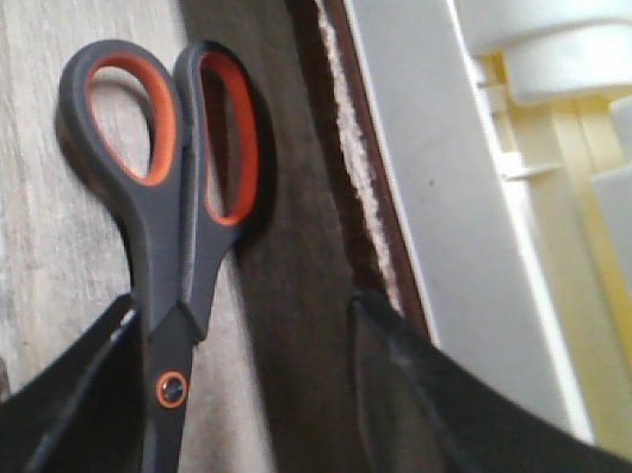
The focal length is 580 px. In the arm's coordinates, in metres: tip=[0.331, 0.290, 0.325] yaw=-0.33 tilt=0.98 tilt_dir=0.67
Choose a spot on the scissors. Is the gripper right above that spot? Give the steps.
Scissors: at (177, 235)
Where the gripper would land: (90, 371)
Gap right in the image ≈ 0.017 m
Gap up in the image ≈ 0.041 m
Image right, in the arm's axes = (cos(yaw), sin(yaw)) = (cos(-0.33), sin(-0.33)) = (0.946, -0.324)
Image up, in the arm's axes = (-sin(yaw), cos(yaw)) = (0.324, 0.946)
Move = gap right * image right + gap up * image up = 0.017 * (0.946, -0.324) + 0.041 * (0.324, 0.946) = (0.029, 0.033) m
Goal = tip + move = (0.331, 0.290) + (0.029, 0.033) = (0.360, 0.323) m
Distance to move = sqrt(0.029^2 + 0.033^2) = 0.044 m
Lined up (within 0.02 m)? 0.044 >= 0.02, so no
